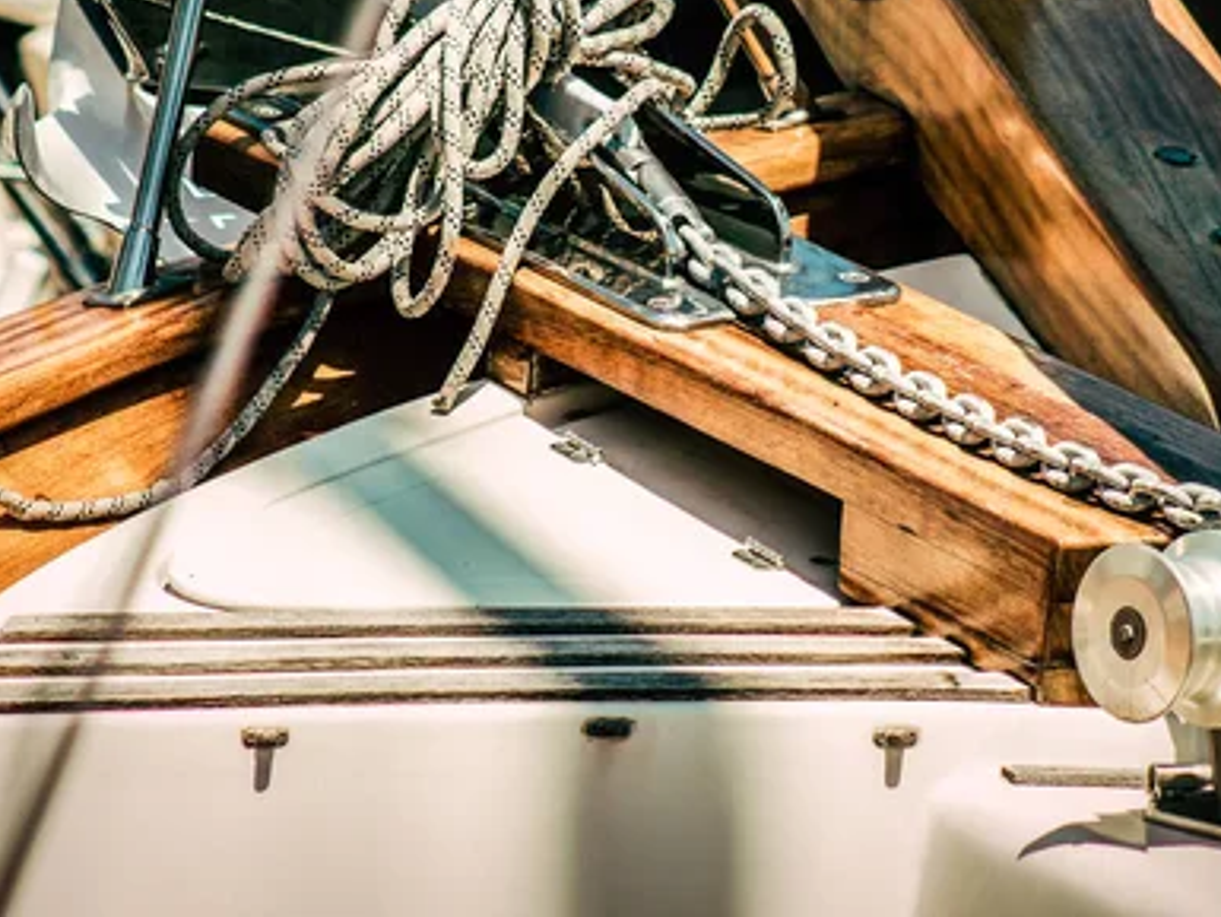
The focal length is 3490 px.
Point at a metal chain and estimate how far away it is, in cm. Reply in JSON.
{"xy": [943, 401], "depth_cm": 235.3}
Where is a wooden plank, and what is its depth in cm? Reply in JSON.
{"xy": [477, 686], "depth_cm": 223.6}
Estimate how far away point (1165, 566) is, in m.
1.976
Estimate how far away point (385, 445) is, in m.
2.571
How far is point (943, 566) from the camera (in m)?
2.293
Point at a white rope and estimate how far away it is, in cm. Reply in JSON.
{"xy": [461, 115], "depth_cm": 257.6}
